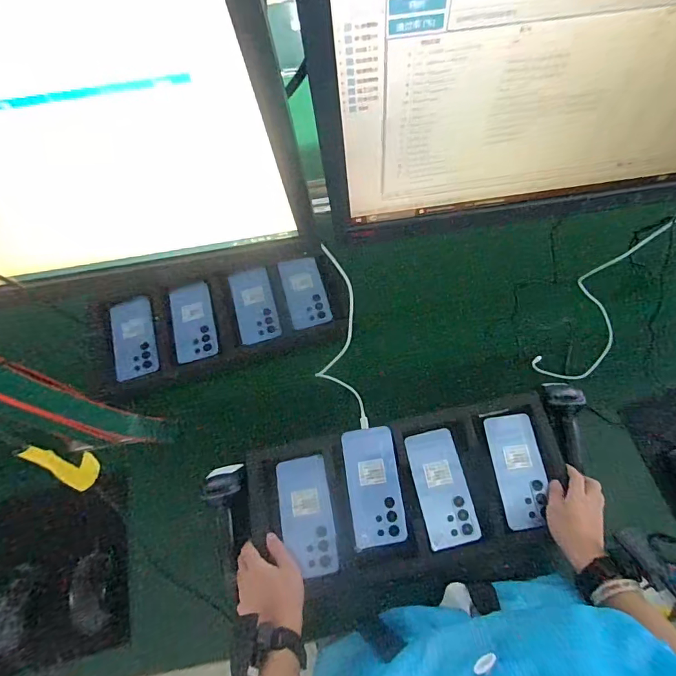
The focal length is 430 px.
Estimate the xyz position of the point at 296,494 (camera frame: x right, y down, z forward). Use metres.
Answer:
(-0.060, 0.242, 0.665)

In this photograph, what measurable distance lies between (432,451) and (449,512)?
0.094 m

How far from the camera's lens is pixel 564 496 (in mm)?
597

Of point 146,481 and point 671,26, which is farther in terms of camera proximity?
point 146,481

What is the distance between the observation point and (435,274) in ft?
2.303

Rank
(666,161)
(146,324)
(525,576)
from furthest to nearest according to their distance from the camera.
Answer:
1. (146,324)
2. (525,576)
3. (666,161)

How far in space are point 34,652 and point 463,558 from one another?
62.9 cm

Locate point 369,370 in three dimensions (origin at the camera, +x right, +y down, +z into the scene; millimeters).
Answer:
(56, 54, 692)

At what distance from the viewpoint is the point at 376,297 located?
0.696 m

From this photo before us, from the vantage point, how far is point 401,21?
0.723 feet

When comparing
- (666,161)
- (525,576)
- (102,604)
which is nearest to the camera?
(666,161)

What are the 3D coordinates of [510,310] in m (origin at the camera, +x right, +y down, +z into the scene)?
(0.294, -0.046, 0.701)

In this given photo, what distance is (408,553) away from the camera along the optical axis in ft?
2.019

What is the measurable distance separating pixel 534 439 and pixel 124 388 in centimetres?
70.4

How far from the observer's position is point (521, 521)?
614mm

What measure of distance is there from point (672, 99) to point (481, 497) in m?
0.545

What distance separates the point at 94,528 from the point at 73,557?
0.044m

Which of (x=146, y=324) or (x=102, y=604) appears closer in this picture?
(x=102, y=604)

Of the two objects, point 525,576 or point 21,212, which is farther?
point 525,576

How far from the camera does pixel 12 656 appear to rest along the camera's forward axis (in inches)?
25.64

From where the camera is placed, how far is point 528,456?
2.141 feet

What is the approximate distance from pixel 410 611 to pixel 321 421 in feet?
0.959

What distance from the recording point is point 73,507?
71.6 cm
